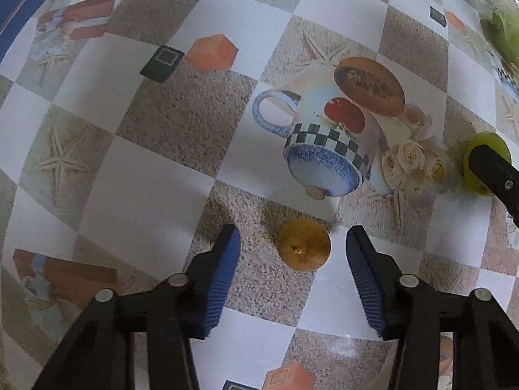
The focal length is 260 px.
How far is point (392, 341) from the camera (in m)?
0.127
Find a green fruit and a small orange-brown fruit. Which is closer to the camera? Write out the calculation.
Green fruit: pixel (497, 144), depth: about 13.8 cm
Small orange-brown fruit: pixel (303, 249), depth: about 11.2 cm
Comparison: 11.2 < 13.8
Closer to the camera: small orange-brown fruit
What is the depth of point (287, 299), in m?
0.124
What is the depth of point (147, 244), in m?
0.116
